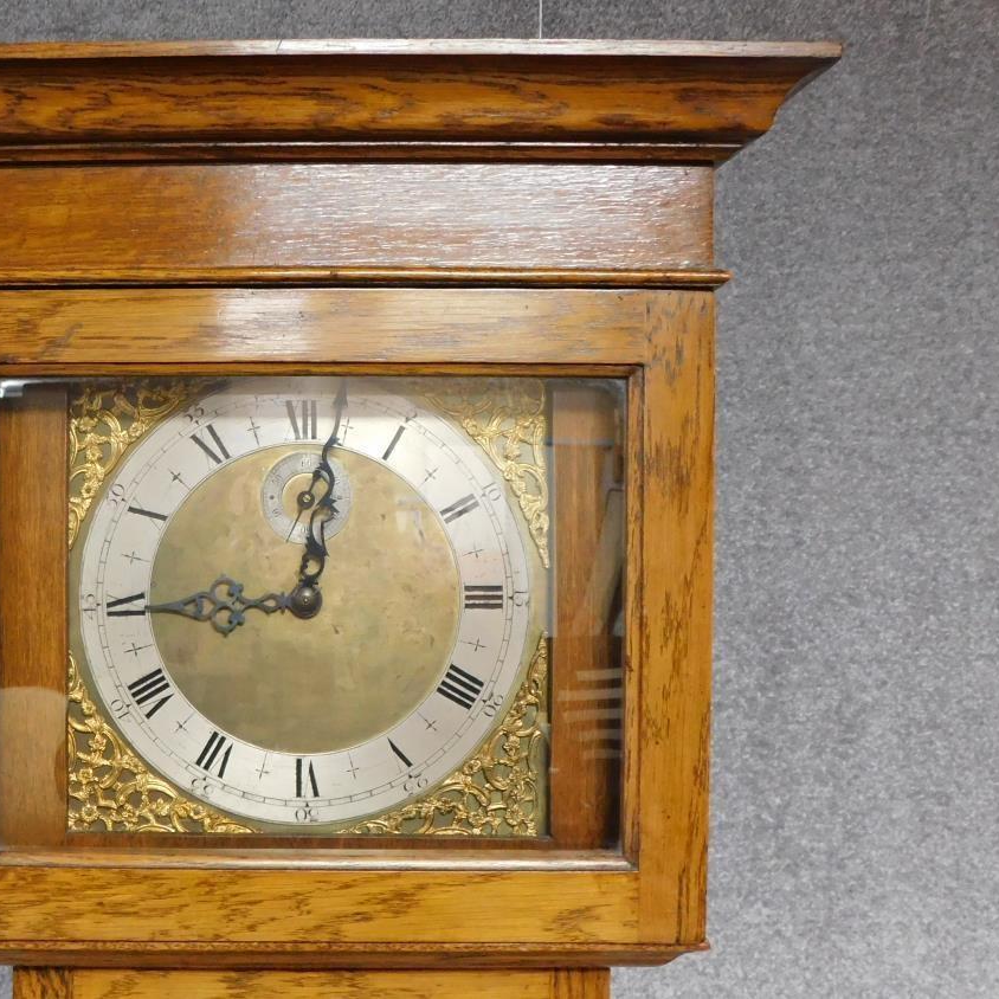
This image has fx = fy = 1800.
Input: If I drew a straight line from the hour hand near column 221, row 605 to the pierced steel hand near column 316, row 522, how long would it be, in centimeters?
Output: 6.9
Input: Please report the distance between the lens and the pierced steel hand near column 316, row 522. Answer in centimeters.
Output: 98.4
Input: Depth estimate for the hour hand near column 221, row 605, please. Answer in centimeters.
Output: 98.6
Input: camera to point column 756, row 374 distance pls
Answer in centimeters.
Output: 130.0
